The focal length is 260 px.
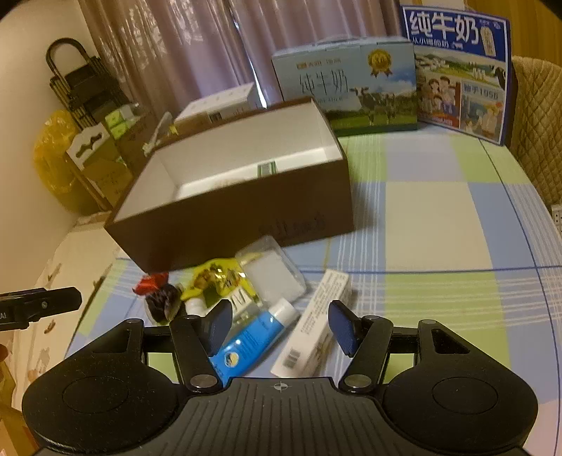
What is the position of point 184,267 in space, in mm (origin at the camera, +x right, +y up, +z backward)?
(-149, -37, -386)

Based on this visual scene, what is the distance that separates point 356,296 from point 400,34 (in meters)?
1.328

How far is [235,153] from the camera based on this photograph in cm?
50.5

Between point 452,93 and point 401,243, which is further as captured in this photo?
point 452,93

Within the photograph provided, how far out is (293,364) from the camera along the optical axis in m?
0.216

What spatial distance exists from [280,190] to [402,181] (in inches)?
8.85

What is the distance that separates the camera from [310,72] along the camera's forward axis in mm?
416

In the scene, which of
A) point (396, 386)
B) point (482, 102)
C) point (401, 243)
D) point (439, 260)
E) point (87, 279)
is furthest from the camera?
point (87, 279)

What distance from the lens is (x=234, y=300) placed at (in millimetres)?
274

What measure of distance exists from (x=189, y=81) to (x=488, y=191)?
164.9 cm

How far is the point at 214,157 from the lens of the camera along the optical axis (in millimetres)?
508

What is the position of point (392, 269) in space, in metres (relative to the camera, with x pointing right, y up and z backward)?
(0.133, -0.031, -0.294)

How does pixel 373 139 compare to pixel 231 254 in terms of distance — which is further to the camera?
pixel 373 139

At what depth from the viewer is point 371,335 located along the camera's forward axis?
0.265 feet

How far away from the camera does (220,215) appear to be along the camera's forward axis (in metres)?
0.312

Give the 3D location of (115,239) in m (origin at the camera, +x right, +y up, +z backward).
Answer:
(-0.244, 0.006, -0.334)

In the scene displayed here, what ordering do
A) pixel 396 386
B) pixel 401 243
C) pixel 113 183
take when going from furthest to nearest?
1. pixel 113 183
2. pixel 401 243
3. pixel 396 386

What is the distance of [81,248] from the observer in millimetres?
1099

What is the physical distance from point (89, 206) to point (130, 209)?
130.9 centimetres

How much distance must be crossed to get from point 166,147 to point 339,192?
383 millimetres

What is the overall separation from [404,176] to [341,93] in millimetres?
207

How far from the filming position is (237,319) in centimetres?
27.1

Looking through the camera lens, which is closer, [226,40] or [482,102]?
[482,102]
